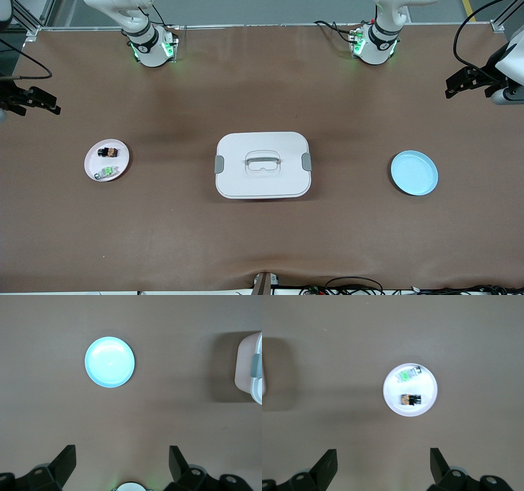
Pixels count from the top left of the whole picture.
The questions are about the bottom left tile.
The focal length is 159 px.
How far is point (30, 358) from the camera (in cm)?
61.4
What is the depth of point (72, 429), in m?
0.670
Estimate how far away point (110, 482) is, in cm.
71.8
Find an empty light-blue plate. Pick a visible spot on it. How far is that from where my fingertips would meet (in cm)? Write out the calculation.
Where the fingertips would meet: at (122, 454), depth ≈ 16.4 cm
Empty light-blue plate: at (110, 362), depth ≈ 59.3 cm
Forward = object depth − fingertip depth = 59.3 − 16.4 = 42.9 cm
Right of the fingertips ≈ -7.2 cm
Down from the fingertips ≈ -18.4 cm
Total distance = √(forward² + right² + down²) = √(42.9² + (-7.2)² + (-18.4)²) = 47.2 cm
